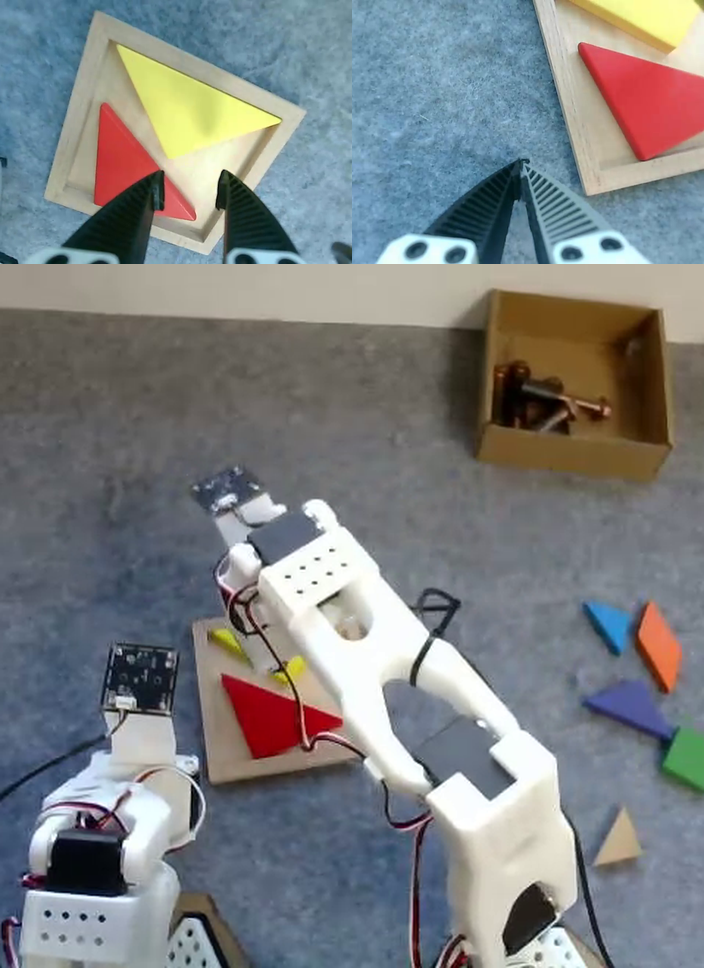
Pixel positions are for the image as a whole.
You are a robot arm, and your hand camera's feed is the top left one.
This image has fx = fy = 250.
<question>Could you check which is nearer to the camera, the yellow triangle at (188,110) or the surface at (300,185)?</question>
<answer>yellow triangle at (188,110)</answer>
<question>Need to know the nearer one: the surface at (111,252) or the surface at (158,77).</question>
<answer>surface at (111,252)</answer>
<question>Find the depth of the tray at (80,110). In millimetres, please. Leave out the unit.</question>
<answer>137</answer>
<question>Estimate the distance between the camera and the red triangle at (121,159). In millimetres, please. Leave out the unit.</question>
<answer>147</answer>
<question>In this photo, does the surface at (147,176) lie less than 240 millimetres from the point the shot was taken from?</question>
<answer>Yes</answer>
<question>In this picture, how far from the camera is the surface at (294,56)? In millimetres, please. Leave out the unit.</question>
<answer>133</answer>
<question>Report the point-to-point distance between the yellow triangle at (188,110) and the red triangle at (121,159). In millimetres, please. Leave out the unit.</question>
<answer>50</answer>
